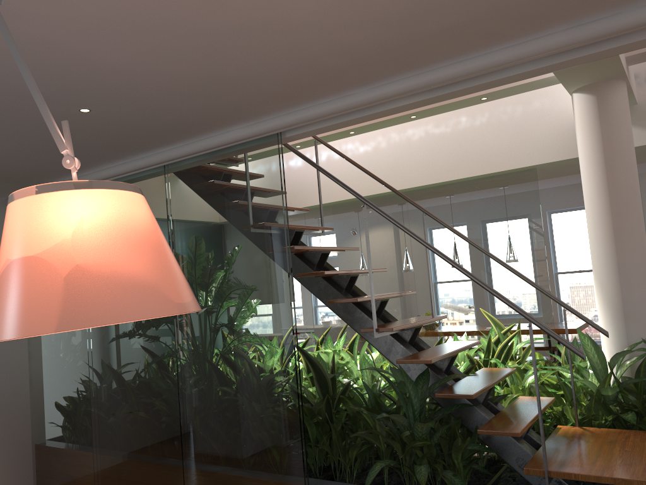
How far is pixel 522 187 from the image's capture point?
4.74 metres

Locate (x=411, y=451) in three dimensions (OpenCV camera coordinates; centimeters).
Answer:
(45, 106, 284)

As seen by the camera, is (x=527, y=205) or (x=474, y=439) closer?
(x=474, y=439)

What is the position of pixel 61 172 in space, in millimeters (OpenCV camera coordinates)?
(-1770, -476, 3787)

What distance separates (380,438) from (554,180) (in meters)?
5.27

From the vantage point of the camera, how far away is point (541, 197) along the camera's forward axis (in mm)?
9048

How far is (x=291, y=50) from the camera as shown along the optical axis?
217 centimetres

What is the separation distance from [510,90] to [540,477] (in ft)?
8.44

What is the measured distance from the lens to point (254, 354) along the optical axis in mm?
3124

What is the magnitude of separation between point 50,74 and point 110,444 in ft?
8.63

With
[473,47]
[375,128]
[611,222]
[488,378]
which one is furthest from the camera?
[375,128]

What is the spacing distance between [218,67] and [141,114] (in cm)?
68

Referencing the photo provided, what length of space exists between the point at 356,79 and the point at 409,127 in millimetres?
2733

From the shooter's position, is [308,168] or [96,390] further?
[308,168]

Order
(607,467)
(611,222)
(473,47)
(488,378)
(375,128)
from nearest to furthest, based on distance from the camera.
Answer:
(473,47)
(607,467)
(488,378)
(611,222)
(375,128)

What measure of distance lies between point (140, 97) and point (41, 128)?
689mm

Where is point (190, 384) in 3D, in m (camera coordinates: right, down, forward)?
(-0.80, 0.86, 3.40)

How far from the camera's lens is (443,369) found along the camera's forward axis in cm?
312

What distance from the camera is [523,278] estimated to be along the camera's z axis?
130 inches

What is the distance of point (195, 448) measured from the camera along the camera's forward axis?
133 inches

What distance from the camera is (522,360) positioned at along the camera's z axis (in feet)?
14.0

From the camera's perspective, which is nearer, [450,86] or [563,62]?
[563,62]

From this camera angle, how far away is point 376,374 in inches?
150
